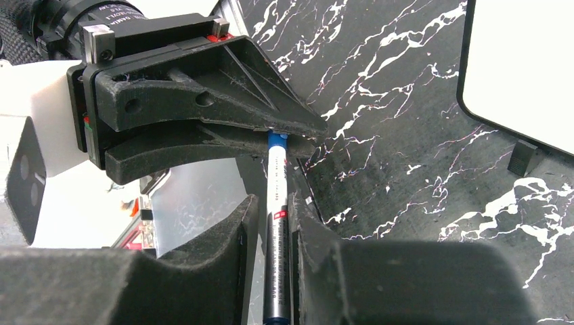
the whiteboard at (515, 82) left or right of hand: Right.
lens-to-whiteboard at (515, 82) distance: 0.202 m.
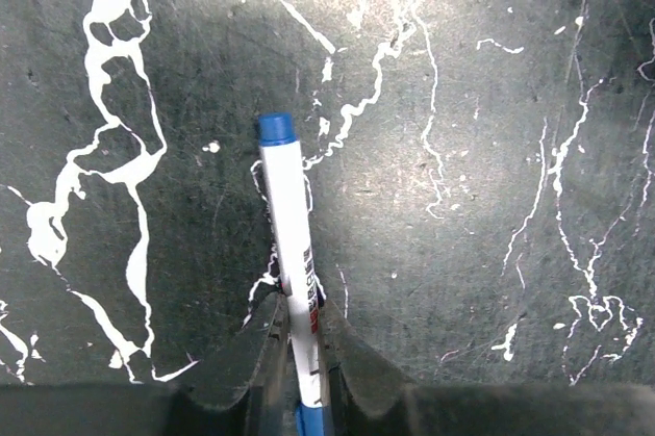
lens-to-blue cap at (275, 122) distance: 0.119 m.
